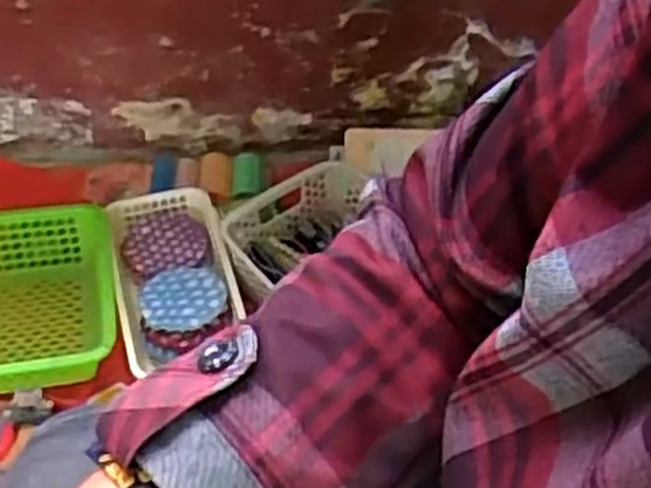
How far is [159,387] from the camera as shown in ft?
1.115

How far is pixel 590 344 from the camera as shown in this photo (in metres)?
0.249

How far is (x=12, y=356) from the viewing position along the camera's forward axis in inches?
39.46

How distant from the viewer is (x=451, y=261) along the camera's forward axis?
1.150 ft

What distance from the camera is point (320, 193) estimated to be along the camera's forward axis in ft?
3.495

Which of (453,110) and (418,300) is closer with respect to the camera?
(418,300)

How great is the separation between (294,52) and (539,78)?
0.825 metres

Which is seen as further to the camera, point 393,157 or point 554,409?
point 393,157

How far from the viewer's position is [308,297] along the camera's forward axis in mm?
368

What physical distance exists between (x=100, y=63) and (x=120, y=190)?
17.6cm

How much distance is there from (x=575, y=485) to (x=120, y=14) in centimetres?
93.9

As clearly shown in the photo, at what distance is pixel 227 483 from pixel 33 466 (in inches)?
4.79

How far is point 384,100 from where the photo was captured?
3.800 feet

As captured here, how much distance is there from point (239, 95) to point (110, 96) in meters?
0.167

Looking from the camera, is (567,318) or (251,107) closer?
(567,318)

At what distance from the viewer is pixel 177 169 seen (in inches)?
48.04

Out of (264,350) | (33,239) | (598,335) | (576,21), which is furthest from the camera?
(33,239)

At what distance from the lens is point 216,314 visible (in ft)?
3.239

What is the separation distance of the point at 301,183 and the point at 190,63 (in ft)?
0.708

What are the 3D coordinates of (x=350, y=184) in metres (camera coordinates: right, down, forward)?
(0.030, -0.072, 1.076)

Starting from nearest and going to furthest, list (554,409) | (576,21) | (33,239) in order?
1. (554,409)
2. (576,21)
3. (33,239)

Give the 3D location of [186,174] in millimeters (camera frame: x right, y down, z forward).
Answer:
(-190, -94, 1220)

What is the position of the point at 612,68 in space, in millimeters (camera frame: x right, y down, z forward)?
(86, -53, 269)
